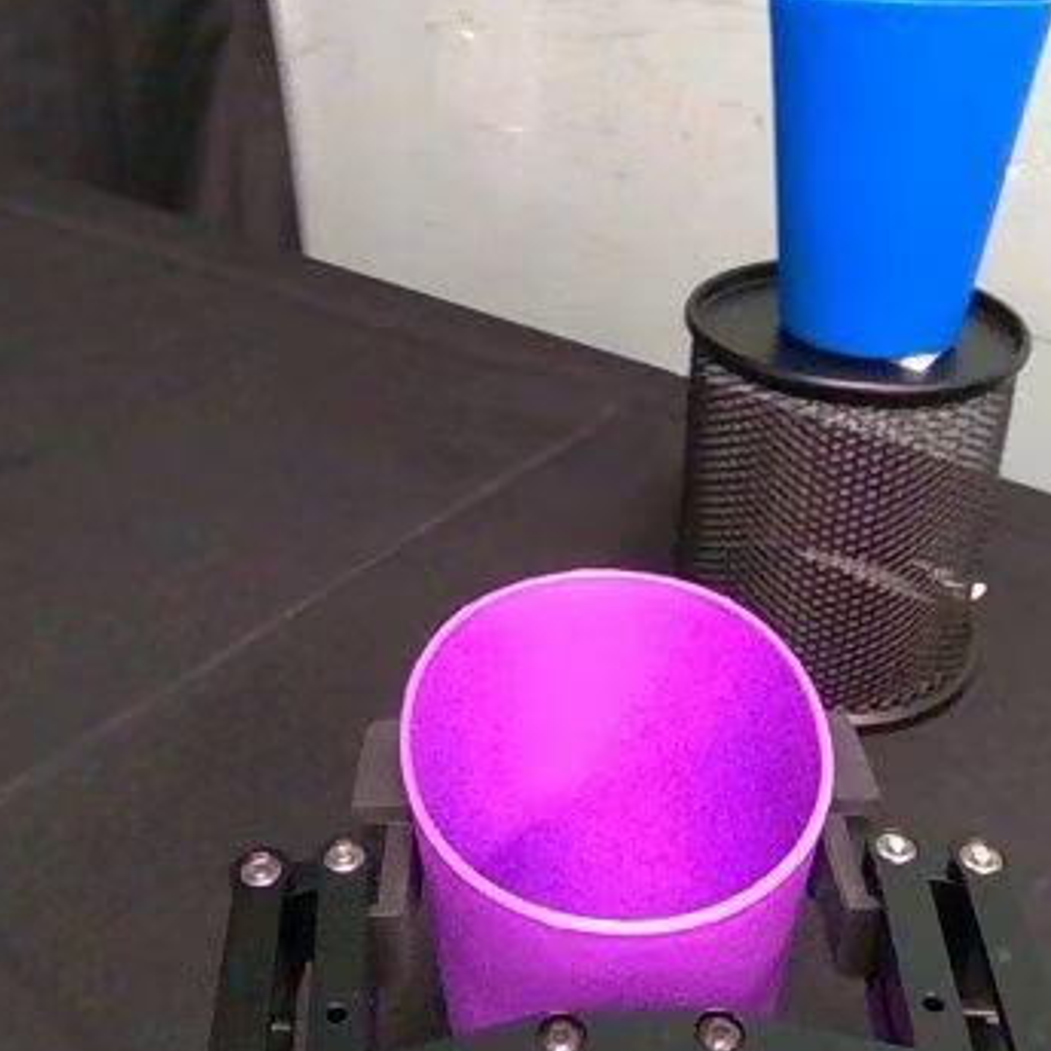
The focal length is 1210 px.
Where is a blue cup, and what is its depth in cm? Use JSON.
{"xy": [899, 71], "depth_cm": 25.0}
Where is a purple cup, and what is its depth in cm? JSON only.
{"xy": [615, 740], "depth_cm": 17.2}
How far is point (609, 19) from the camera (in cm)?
79.8
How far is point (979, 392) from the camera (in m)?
0.27
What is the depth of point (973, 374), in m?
0.28
